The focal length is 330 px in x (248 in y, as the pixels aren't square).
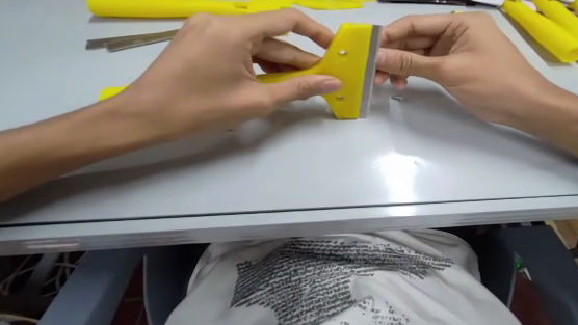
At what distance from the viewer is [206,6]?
13.06 inches

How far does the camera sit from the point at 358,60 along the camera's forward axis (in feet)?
0.66

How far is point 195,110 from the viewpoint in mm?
186

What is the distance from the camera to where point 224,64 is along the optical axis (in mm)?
172

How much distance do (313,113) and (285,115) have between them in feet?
0.07

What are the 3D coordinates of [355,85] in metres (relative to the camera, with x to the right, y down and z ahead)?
(0.046, -0.071, 0.223)

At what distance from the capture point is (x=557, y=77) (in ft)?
0.89

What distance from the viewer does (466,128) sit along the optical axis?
0.789ft

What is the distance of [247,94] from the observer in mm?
187

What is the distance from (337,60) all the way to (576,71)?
0.873 feet

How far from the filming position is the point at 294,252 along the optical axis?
0.40m

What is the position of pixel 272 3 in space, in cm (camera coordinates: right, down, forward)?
(-2.0, -23.0, 34.0)

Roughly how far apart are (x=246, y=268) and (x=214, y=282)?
3.6 centimetres

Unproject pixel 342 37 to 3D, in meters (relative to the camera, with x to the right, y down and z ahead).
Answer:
(0.031, -0.101, 0.188)

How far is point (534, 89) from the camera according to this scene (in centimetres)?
16.7
